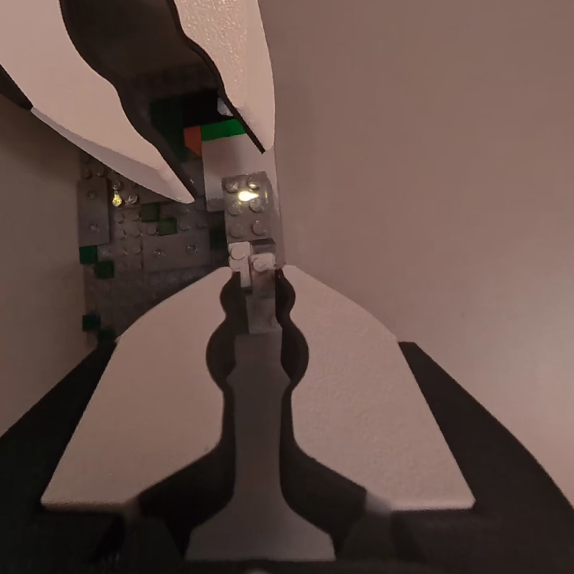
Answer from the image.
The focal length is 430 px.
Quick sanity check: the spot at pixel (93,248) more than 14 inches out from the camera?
no
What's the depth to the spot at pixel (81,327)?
19.9 centimetres
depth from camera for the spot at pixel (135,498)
6.1 centimetres
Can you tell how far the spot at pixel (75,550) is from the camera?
5.4 centimetres
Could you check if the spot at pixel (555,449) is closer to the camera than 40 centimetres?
yes
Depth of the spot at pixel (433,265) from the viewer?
18.0 centimetres
